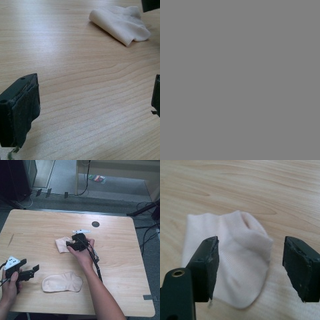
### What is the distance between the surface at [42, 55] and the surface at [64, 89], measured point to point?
Just about 5.4 cm.

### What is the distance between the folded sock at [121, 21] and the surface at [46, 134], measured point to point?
Just about 21.1 cm.

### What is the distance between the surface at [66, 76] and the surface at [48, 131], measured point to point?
Just about 6.2 cm.

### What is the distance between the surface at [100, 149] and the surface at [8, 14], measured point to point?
Just about 21.9 cm.

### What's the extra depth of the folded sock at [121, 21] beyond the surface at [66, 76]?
Something like 8.2 cm.

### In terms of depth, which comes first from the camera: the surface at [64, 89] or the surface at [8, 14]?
The closer one is the surface at [64, 89].

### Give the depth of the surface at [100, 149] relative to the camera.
11.4 cm or so.

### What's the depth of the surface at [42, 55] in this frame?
It's roughly 17.1 cm from the lens.

